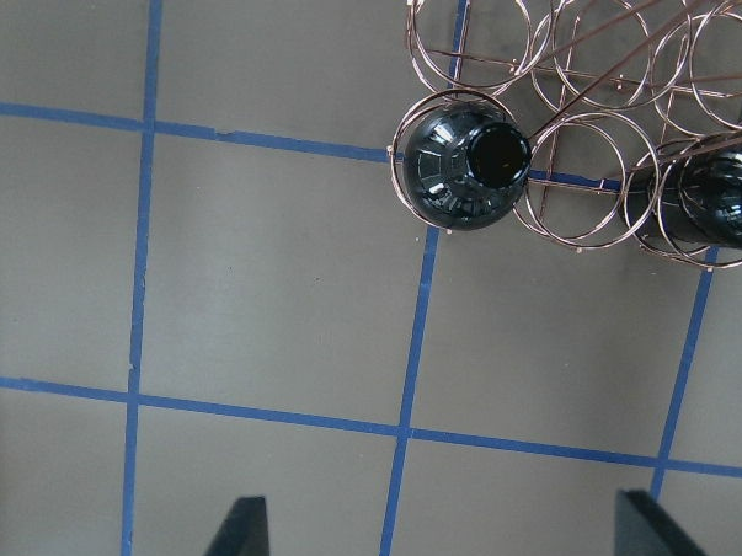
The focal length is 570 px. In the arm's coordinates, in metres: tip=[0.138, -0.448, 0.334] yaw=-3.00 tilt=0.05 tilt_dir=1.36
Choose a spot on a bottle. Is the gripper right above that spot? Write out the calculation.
Bottle: at (468, 156)
Spot straight below the gripper: (416, 309)
Error right in the picture: about 0.016 m
Error up in the picture: about 0.103 m
Picture right, in the arm's axes = (cos(yaw), sin(yaw)) = (cos(-3.00), sin(-3.00)) = (-0.990, -0.141)
Picture up, in the arm's axes = (-sin(yaw), cos(yaw)) = (0.141, -0.990)
Move = error right * picture right + error up * picture up = 0.016 * (-0.990, -0.141) + 0.103 * (0.141, -0.990) = (-0.001, -0.104) m
Target = tip + move = (0.138, -0.448) + (-0.001, -0.104) = (0.137, -0.552) m
Distance to move = sqrt((-0.001)^2 + (-0.104)^2) = 0.104 m
Lined up (within 0.02 m)? 0.104 >= 0.02, so no
